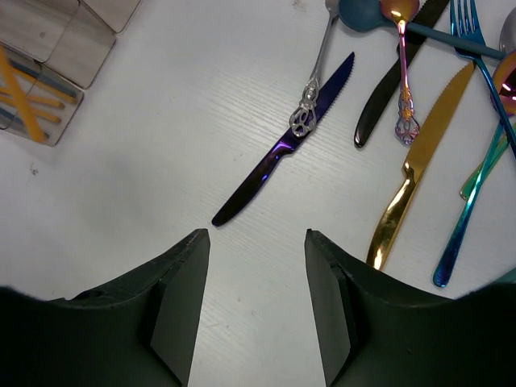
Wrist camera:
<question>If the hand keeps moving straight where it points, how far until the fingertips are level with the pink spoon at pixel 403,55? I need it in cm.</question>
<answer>19.9</answer>
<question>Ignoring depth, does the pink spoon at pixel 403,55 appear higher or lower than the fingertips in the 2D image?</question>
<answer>Higher.</answer>
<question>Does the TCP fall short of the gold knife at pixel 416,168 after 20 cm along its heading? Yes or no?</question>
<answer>No.</answer>
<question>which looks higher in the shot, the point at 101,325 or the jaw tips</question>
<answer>The jaw tips.</answer>
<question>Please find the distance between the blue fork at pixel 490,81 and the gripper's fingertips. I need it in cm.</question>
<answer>25.5</answer>
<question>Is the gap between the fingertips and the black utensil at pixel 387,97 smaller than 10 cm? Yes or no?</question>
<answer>No.</answer>
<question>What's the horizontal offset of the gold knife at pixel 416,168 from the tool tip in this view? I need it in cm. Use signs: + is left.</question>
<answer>-13.8</answer>
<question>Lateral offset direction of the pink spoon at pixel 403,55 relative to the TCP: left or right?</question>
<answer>right</answer>
